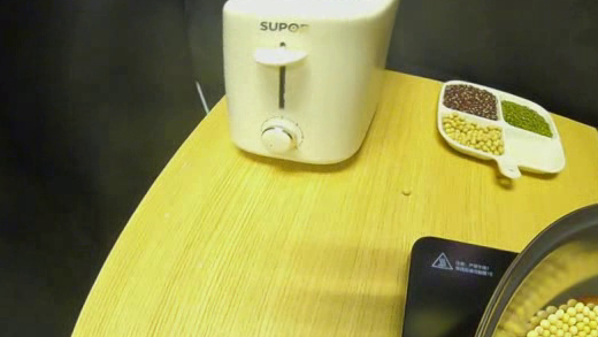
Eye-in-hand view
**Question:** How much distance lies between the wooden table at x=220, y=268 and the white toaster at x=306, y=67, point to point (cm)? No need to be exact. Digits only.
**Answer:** 16

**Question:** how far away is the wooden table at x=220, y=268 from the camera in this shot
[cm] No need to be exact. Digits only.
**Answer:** 24

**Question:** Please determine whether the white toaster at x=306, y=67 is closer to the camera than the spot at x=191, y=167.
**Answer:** Yes.

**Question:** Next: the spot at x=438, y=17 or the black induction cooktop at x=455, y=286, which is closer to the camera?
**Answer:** black induction cooktop at x=455, y=286

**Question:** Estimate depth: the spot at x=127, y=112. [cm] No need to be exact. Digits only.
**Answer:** 47

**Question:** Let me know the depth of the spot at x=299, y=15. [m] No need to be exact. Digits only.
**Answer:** 0.22

